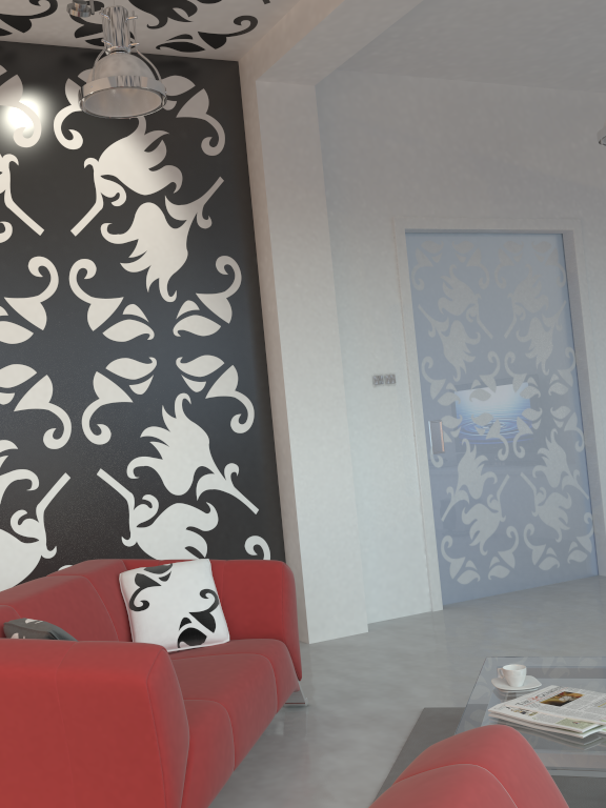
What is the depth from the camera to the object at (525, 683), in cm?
316.6
